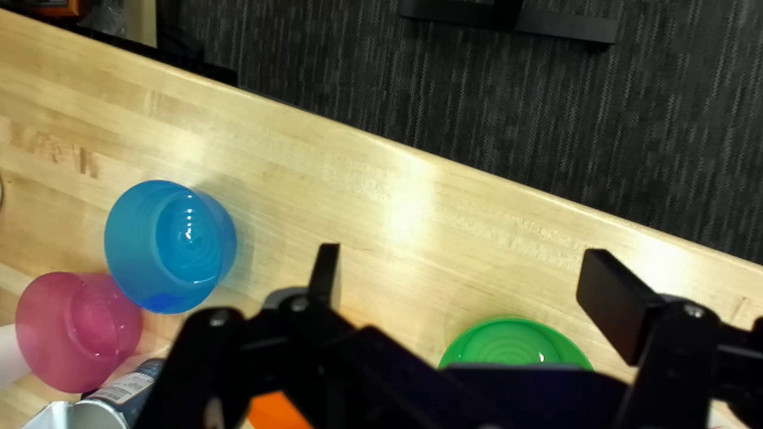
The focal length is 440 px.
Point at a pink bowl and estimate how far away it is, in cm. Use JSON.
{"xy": [78, 333], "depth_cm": 45.8}
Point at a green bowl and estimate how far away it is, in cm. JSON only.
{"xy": [516, 345], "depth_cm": 37.3}
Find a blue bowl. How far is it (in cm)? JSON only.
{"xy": [172, 238], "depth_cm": 43.5}
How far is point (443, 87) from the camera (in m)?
1.154
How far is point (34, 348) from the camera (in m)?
0.452
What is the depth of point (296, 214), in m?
0.405
